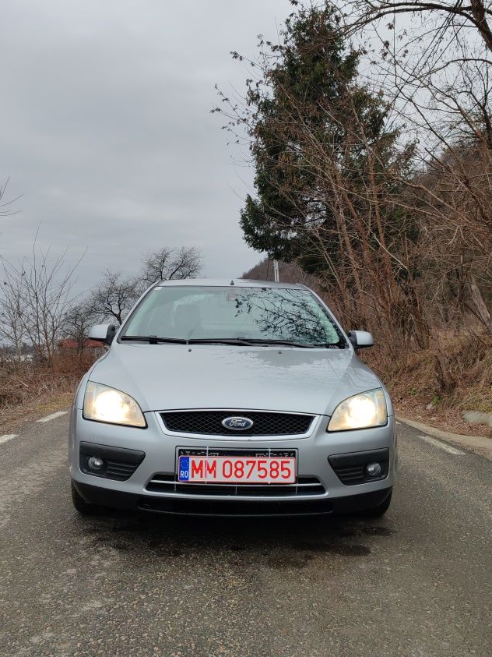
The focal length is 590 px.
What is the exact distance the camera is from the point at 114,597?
229 cm

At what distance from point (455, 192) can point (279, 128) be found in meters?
4.95

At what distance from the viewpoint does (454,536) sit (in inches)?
122

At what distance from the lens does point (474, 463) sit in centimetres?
499

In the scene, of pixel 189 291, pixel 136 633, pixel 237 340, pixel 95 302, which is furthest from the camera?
pixel 95 302

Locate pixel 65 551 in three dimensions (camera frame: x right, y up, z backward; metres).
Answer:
(-0.84, -1.04, -2.74)

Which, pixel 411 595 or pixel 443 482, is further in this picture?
pixel 443 482

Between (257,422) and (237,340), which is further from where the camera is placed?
(237,340)

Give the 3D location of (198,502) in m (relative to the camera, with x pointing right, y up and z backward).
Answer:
(-0.21, -0.76, -2.58)

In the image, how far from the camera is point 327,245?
13.8 metres

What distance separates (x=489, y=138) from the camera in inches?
368

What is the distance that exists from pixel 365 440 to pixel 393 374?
9.26m

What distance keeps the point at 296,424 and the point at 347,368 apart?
70cm

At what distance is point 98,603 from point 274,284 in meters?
2.91

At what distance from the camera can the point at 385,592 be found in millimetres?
2410

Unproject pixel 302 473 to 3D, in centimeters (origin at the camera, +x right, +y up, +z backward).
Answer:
(25, -64, -261)

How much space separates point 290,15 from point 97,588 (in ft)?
31.1

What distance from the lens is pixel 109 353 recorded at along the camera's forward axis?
3.47 m

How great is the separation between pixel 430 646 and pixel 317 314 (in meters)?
2.51

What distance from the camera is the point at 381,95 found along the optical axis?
9.28 metres

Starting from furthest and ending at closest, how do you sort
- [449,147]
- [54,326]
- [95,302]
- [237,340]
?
[95,302], [54,326], [449,147], [237,340]

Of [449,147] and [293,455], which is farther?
[449,147]

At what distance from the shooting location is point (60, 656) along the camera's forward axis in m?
1.88
